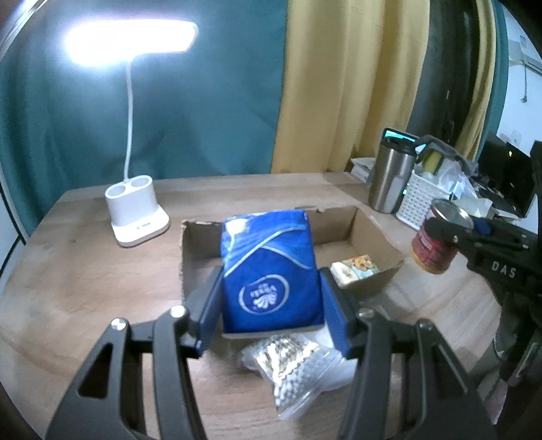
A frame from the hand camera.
The distance from the camera to the blue tissue pack seen at x=268, y=269 comes out to 0.108 m.
Comparing how far point x=422, y=118 and the open cardboard box seen at x=375, y=238 are from the camera, the farther is point x=422, y=118.
The picture puts the small printed packet seen at x=354, y=269 at a depth of 0.257 m.
Looking at the white desk lamp seen at x=136, y=214 and point x=285, y=177, what sits nearer the lens is the white desk lamp seen at x=136, y=214.
In this image, the depth of point x=117, y=122 is roughly 0.340 m.
Going straight from the open cardboard box seen at x=375, y=238 to the small printed packet seen at x=354, y=269 covers 0.060 m.
Along the camera's viewing axis, point x=147, y=271 is 0.253 m out.
